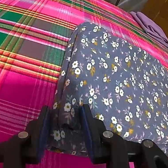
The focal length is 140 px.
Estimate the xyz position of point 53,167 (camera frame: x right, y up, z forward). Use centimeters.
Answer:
(-2.5, -7.7, 10.4)

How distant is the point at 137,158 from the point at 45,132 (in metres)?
0.066

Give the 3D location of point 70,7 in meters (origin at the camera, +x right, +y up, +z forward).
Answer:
(-0.033, 0.213, 0.332)

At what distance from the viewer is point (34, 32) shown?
0.661ft

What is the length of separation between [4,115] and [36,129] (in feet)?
0.166

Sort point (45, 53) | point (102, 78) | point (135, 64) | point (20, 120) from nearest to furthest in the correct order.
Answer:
1. point (20, 120)
2. point (102, 78)
3. point (45, 53)
4. point (135, 64)

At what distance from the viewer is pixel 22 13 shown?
225 millimetres

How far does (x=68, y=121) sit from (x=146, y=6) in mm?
1990

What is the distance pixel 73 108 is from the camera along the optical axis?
123 millimetres

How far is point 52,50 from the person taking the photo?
194 millimetres

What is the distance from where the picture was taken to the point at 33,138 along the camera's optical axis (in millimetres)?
76

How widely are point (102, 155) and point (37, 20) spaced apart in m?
0.246

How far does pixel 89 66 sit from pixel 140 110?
8.3cm

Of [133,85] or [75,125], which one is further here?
[133,85]

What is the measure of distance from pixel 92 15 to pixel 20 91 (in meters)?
0.322

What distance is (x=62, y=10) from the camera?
301mm

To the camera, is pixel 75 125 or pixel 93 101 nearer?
pixel 75 125

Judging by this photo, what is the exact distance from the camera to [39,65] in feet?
0.545

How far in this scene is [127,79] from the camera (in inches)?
7.00

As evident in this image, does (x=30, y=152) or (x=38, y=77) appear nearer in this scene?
(x=30, y=152)

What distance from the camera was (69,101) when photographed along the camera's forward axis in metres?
0.127

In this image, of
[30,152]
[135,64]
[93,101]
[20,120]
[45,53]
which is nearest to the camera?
[30,152]

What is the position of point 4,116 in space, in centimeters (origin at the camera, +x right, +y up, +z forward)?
(-7.5, -3.3, 11.0)
